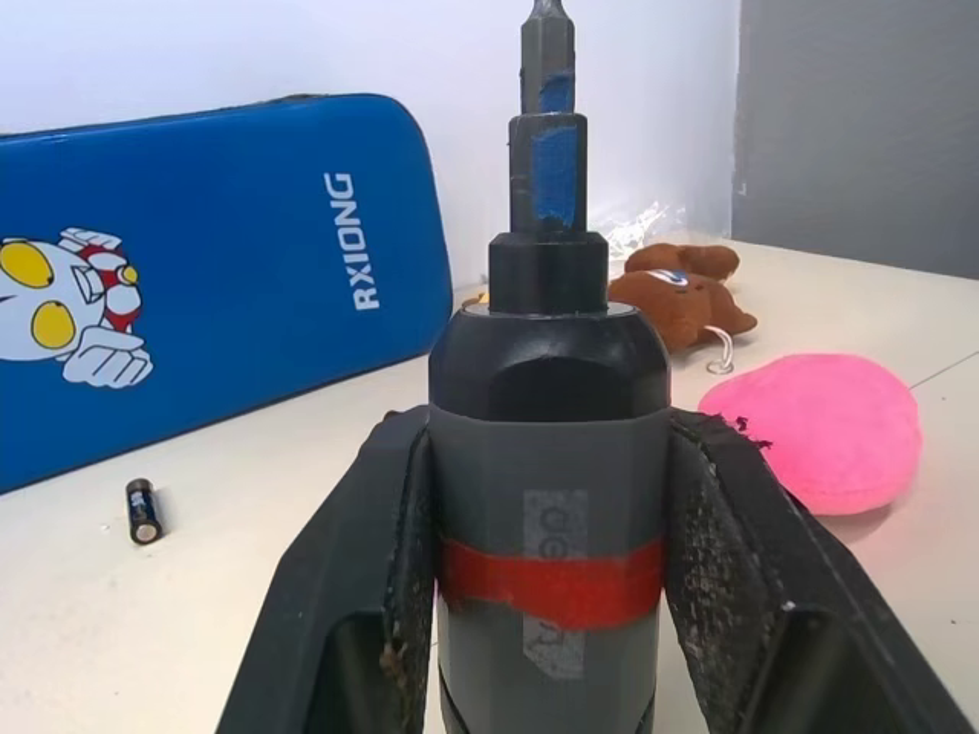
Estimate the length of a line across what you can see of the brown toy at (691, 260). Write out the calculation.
True span ≈ 8.9 cm
Opposite edges: (633, 254), (737, 266)
Span in pixels = √((737 − 633)² + (266 − 254)²) = 105 px
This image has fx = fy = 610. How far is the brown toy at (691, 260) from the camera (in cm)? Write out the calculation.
Distance from the camera = focal length × true span ÷ span in pixels = 610 × 8.9 ÷ 105 = 51.7 cm
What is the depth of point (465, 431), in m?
0.080
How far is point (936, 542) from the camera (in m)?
0.243
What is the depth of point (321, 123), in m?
0.398
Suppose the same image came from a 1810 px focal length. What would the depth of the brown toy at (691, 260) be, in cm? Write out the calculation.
Distance from the camera = focal length × true span ÷ span in pixels = 1810 × 8.9 ÷ 105 = 153.4 cm
